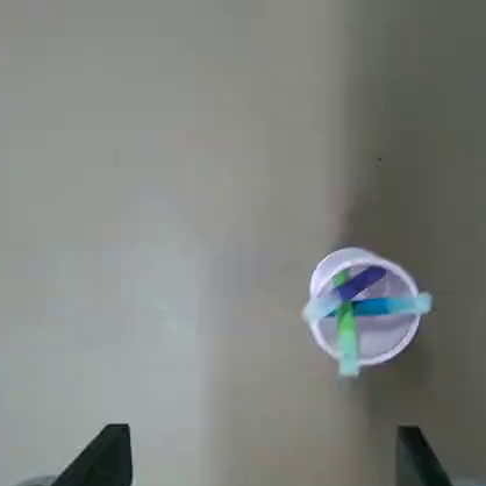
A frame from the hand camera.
Seen through the front of a slide of this image, which side holds the light blue pen at [371, 307], left or right?
right
Within the frame, could more equal-width items be lined up side by side to the right of the darker blue pen at [362, 280] than to its left?
no
